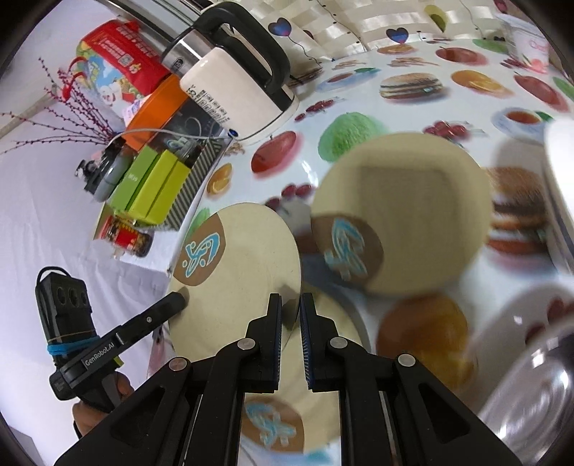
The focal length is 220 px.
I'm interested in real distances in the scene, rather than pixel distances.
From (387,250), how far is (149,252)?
1.704 ft

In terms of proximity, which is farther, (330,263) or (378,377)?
(330,263)

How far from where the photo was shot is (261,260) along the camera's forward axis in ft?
0.511

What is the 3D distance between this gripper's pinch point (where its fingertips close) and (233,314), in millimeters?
53

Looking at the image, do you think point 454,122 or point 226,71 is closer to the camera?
point 454,122

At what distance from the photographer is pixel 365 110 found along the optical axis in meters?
0.232

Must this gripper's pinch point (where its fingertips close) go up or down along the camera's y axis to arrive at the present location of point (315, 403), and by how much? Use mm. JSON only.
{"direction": "down", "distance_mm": 80}

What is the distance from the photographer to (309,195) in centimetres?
22.5

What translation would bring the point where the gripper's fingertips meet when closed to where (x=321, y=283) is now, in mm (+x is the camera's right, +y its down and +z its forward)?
(27, -4, 47)

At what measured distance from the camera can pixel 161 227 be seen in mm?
406

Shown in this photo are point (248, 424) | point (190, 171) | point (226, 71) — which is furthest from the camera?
point (190, 171)

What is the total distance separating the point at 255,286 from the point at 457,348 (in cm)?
14.7

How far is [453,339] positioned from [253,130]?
0.378 meters

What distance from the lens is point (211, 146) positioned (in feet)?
1.432

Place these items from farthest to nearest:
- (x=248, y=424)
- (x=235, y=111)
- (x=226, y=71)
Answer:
(x=235, y=111) > (x=226, y=71) > (x=248, y=424)

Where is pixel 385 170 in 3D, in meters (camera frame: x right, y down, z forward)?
(0.084, -0.062, 0.168)

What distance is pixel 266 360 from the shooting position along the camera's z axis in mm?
74

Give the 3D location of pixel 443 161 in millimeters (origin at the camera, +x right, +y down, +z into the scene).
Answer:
(125, -65, 134)

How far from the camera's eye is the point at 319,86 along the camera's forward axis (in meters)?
0.331

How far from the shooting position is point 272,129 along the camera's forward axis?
33.2 cm

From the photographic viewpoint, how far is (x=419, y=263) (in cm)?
12.6

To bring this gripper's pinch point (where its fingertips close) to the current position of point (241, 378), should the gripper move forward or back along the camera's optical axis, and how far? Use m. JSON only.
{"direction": "back", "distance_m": 0.064}

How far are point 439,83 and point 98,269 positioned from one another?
1260mm

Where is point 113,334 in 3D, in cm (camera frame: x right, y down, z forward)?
(-13.1, 6.9, 11.7)

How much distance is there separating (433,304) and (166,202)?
470 millimetres

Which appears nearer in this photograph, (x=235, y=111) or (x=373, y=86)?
(x=373, y=86)

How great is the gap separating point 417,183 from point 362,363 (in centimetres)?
14.4
